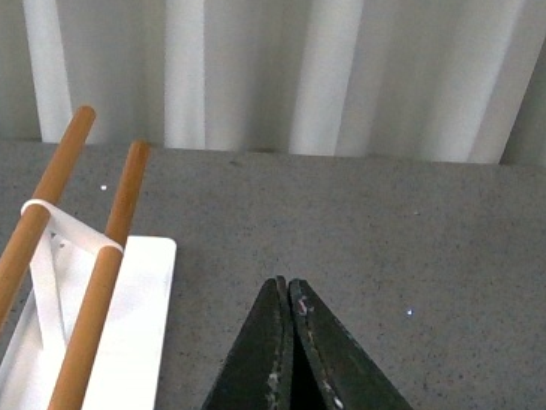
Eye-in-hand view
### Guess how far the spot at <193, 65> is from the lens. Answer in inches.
23.5 inches

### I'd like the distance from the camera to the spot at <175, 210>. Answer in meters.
0.571 meters

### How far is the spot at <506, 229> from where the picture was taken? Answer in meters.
0.598 meters

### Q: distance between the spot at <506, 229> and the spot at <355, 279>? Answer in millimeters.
181 millimeters

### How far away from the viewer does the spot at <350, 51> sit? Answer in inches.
23.5 inches

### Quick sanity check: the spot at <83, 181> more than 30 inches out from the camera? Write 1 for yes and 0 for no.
0

